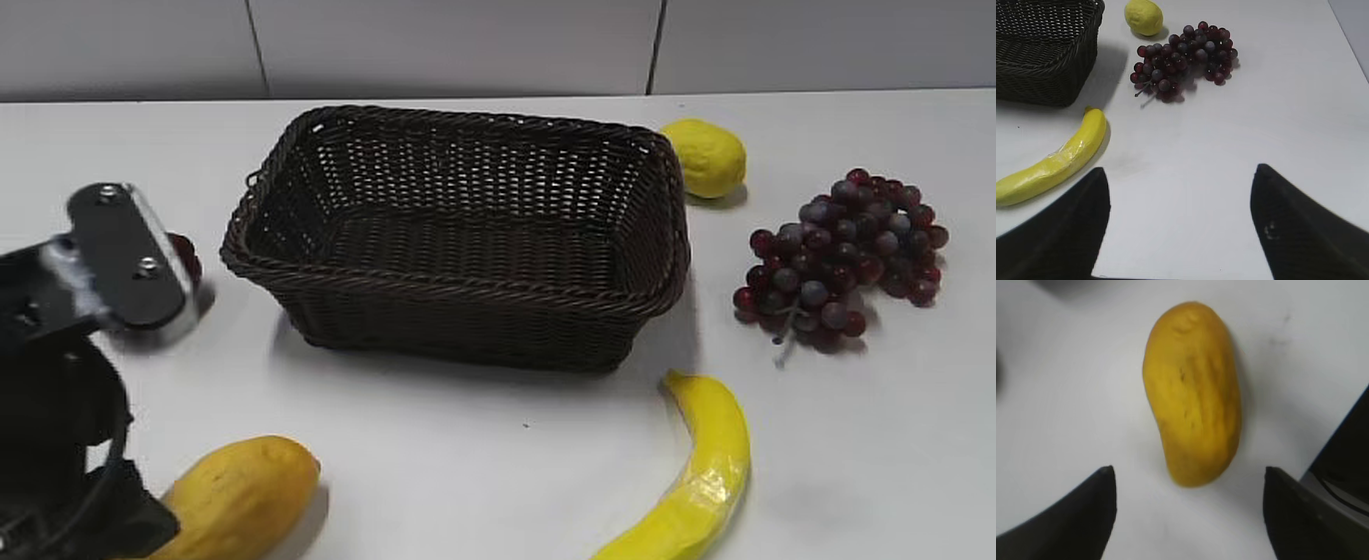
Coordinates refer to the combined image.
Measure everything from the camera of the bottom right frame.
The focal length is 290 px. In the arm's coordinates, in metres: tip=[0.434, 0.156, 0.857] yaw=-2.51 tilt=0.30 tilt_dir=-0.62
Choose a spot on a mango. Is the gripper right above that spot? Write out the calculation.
Mango: pixel (1194, 391)
Going straight down, the gripper lands at: (1195, 462)
Gap right in the image ≈ -0.001 m
Gap up in the image ≈ 0.041 m
Image right, in the arm's axes = (cos(yaw), sin(yaw)) = (cos(-2.51), sin(-2.51)) = (-0.807, -0.590)
Image up, in the arm's axes = (-sin(yaw), cos(yaw)) = (0.590, -0.807)
Move = gap right · image right + gap up · image up = -0.001 · (-0.807, -0.590) + 0.041 · (0.590, -0.807) = (0.025, -0.032) m
New position = tip + move = (0.434, 0.156) + (0.025, -0.032) = (0.459, 0.124) m
Length of the move = √(0.025² + (-0.032)²) = 0.041 m
Lined up (within 0.02 m)? 0.041 ≥ 0.02, so no
